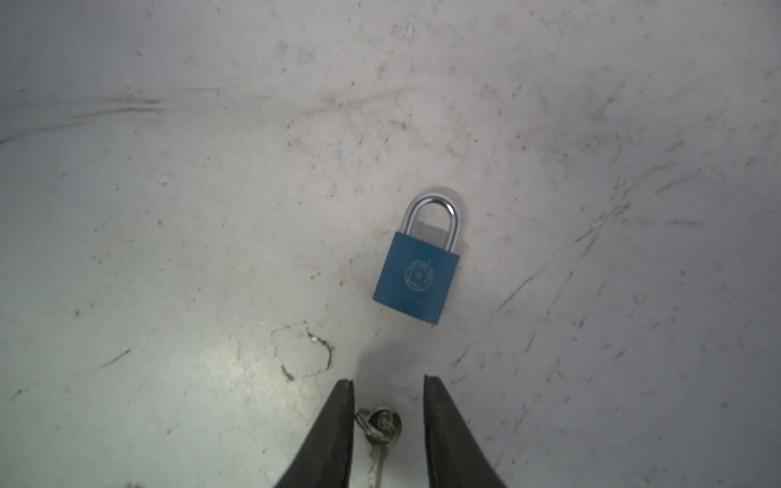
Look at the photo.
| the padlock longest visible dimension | 4.3 cm. |
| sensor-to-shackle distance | 10.3 cm. |
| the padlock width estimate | 2.4 cm. |
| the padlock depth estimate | 9.4 cm. |
